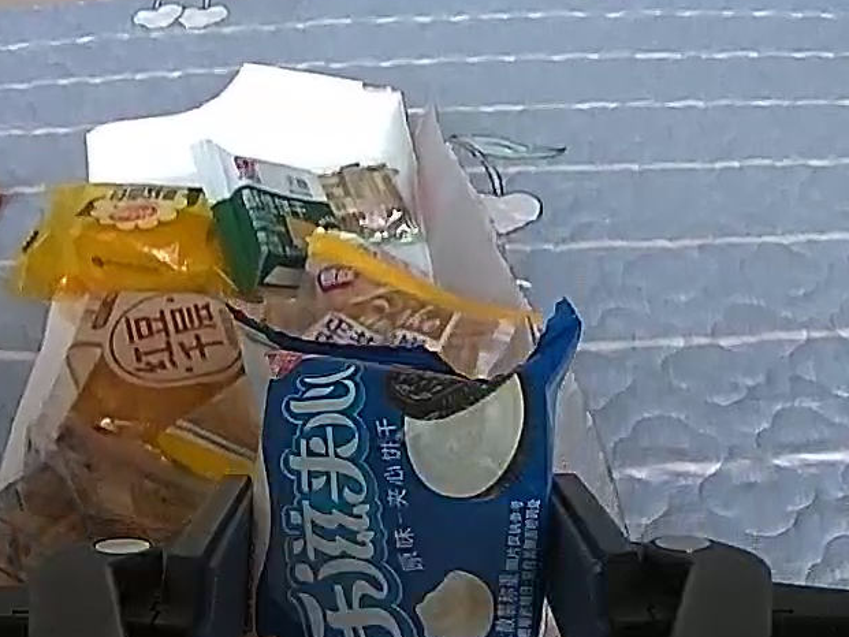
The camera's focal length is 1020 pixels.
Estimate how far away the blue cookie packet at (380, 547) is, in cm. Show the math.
Physical span: about 3.4 cm
Opposite edges: (262, 552), (548, 540)
Span in pixels = sqrt((548 - 262)^2 + (552 - 540)^2) = 286 px
Depth = focal length * physical span / span in pixels = 1020 * 3.4 / 286 = 12.1 cm
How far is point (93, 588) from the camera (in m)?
0.09
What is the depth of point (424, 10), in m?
0.66
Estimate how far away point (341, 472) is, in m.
0.12
